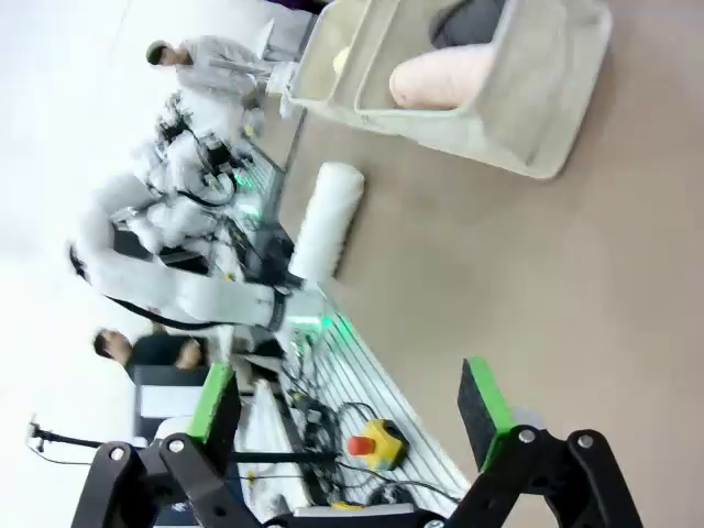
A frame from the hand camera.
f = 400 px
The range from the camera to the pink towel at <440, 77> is 42 cm.
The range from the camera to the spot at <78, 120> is 381 cm.
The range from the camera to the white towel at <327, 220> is 68 cm.
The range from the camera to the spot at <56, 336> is 329 cm.
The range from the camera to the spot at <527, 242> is 38 cm.
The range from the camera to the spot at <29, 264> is 386 cm.
